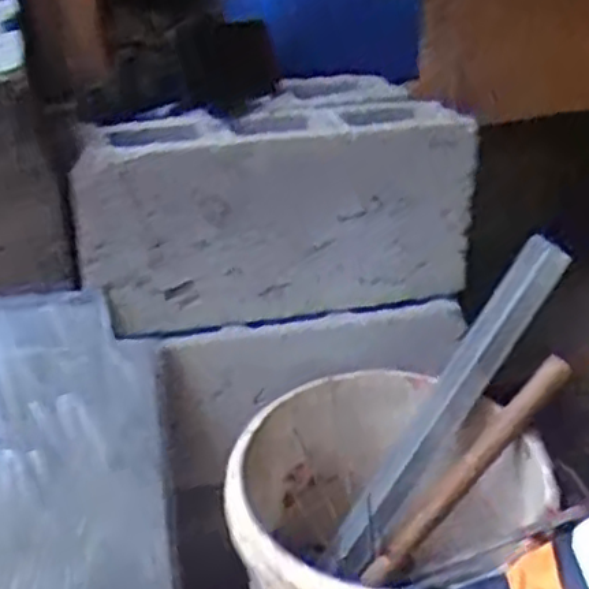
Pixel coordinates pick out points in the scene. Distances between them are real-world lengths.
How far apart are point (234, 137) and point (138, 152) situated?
0.090 m

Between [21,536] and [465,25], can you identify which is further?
[465,25]

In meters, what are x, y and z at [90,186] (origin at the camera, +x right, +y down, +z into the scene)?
(-0.183, -0.097, 0.782)

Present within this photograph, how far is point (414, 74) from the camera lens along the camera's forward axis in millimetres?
1127

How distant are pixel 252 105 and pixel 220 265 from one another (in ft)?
0.607

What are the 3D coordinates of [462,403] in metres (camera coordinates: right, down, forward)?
(0.162, 0.106, 0.837)

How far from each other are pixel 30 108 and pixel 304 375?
38.5 centimetres

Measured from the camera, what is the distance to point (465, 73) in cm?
110.1

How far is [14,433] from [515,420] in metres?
0.485

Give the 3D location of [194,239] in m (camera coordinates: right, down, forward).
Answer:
(-0.097, -0.053, 0.841)

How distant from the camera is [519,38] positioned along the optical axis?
42.83 inches

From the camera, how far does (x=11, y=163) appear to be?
79.6cm

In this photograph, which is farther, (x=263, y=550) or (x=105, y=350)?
(x=105, y=350)

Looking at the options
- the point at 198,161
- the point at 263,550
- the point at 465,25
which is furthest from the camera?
the point at 465,25

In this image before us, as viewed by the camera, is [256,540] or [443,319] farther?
[443,319]

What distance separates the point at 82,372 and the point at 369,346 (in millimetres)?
304

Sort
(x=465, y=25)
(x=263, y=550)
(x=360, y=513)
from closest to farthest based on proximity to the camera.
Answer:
(x=263, y=550) < (x=360, y=513) < (x=465, y=25)

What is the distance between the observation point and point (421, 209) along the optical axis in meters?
0.889

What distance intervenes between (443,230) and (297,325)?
0.182 meters

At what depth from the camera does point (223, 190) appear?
0.823 meters

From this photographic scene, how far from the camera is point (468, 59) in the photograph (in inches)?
42.97

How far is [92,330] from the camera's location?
33.29 inches

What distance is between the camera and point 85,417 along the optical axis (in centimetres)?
86.3
